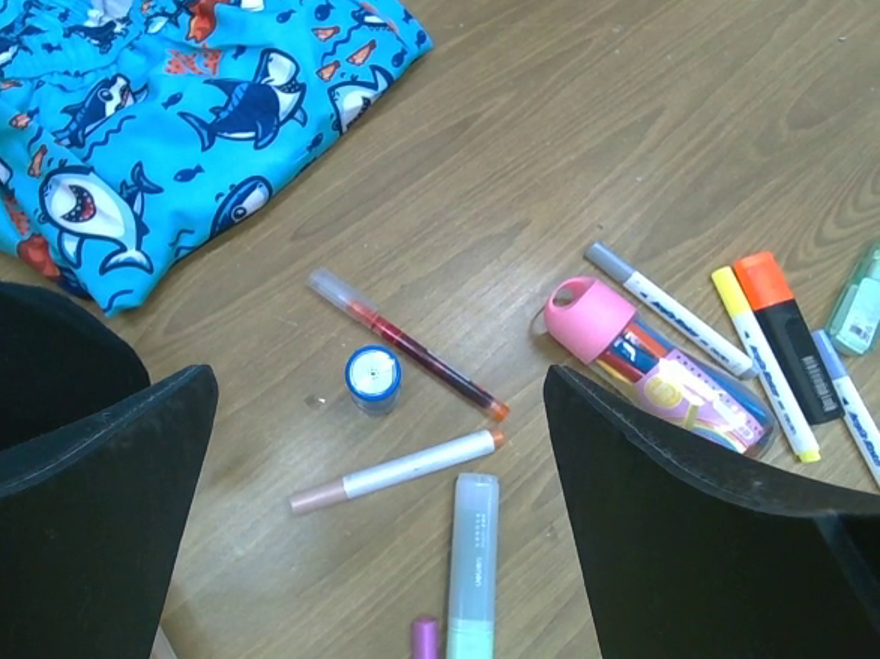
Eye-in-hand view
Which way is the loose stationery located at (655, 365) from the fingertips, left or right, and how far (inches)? Approximately 5.6 in right.
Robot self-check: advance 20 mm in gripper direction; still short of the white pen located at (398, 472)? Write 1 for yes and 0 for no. 1
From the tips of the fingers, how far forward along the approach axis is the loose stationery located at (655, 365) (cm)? 9.6 cm more.
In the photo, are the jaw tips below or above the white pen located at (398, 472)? In the photo, the jaw tips are above the white pen located at (398, 472).
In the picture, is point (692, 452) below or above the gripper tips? In the picture, point (692, 452) is below the gripper tips.
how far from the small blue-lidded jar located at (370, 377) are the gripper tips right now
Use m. 0.141 m from the fingertips.
